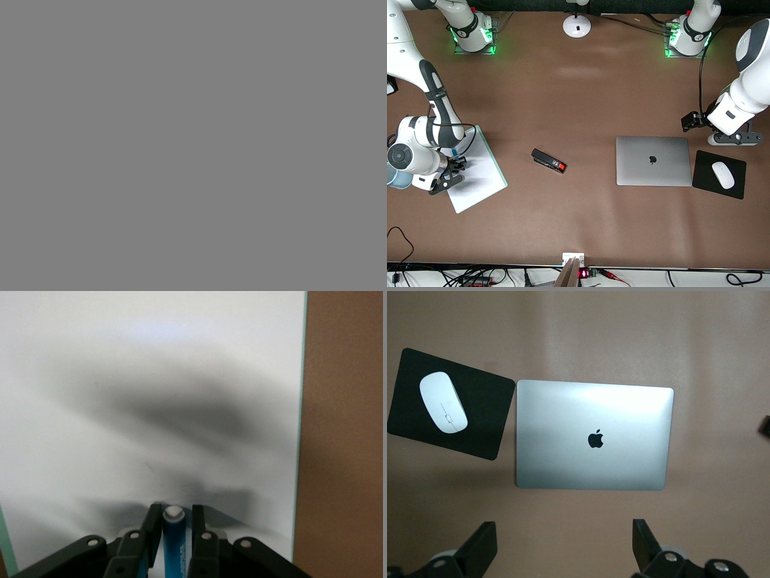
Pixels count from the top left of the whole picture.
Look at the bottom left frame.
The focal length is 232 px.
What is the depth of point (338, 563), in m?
0.168
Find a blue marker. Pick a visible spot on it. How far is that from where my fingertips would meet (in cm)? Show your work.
Where the fingertips would meet: at (177, 519), depth ≈ 16.4 cm
Blue marker: at (173, 544), depth ≈ 15.2 cm
Ahead = object depth − fingertip depth = 15.2 − 16.4 = -1.2 cm
Right of the fingertips ≈ -0.2 cm
Down from the fingertips ≈ 1.2 cm
Total distance = √(ahead² + right² + down²) = √((-1.2)² + (-0.2)² + 1.2²) = 1.7 cm
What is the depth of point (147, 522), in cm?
13.3
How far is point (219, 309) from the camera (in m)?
0.131
